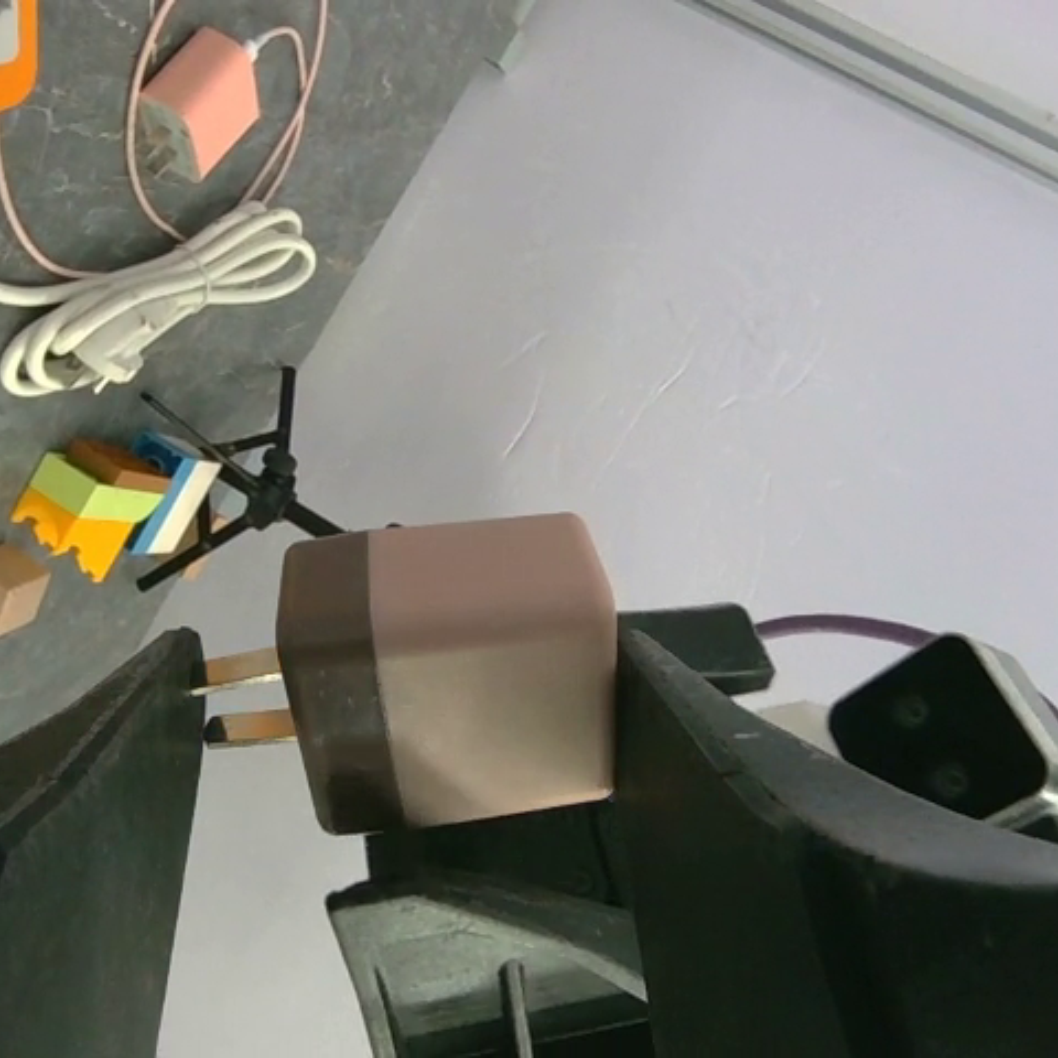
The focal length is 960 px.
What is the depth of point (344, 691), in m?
0.126
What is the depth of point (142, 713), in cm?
10.9
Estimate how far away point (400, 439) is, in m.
0.756
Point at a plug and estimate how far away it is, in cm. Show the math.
Position in the image: (448, 673)
Opposite edges: (392, 527), (423, 825)
Size in pixels = √((423 - 392)² + (825 - 527)²) = 300 px
Real size ≈ 4.3 cm
Distance = focal length × real size / size in pixels = 960 × 4.3 / 300 = 13.8 cm
